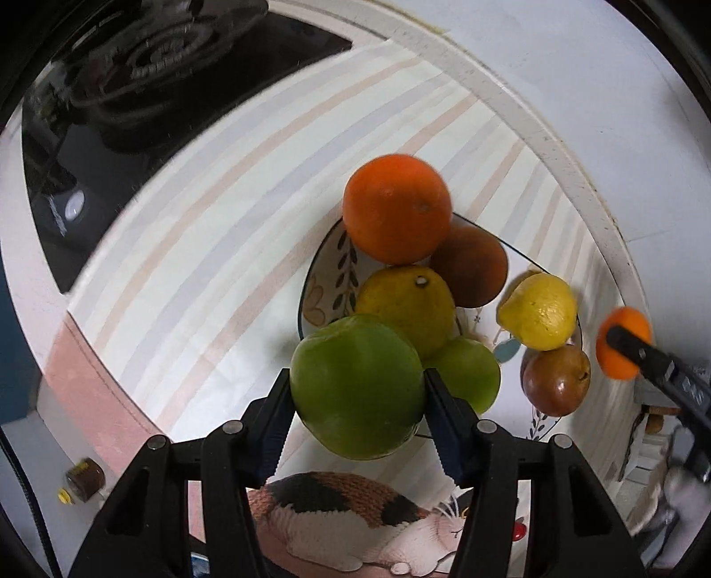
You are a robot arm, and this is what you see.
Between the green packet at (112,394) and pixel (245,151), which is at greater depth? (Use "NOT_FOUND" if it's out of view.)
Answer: NOT_FOUND
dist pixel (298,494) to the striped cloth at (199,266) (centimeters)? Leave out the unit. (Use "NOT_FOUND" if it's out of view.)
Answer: 18.5
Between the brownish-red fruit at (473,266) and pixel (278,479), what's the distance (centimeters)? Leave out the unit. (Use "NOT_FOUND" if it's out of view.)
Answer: 20.0
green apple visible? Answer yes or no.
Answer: yes
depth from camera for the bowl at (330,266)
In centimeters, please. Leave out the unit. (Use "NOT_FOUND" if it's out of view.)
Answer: 16.7
